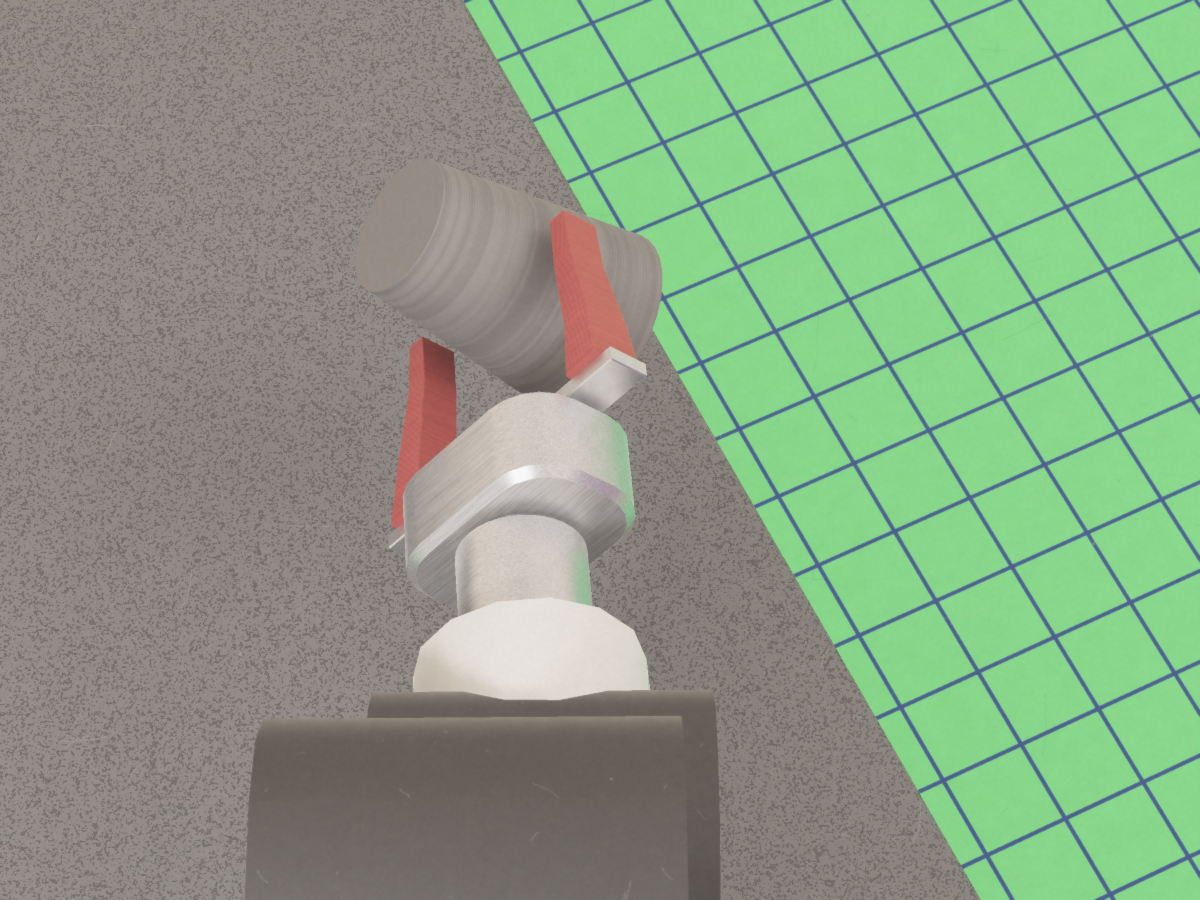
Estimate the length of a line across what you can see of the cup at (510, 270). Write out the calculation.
Physical size ≈ 6.1 cm
Edge pixels: (477, 362), (536, 198)
Apparent size = √((536 − 477)² + (362 − 198)²) = 174 px
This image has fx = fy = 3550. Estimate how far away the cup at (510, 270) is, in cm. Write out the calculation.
Depth = focal length × physical size / apparent size = 3550 × 6.1 / 174 = 124.5 cm
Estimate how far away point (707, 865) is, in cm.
105.7
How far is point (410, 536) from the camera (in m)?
1.189
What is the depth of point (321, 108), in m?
1.443
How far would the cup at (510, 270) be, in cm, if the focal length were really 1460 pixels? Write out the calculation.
Depth = focal length × physical size / apparent size = 1460 × 6.1 / 174 = 51.2 cm
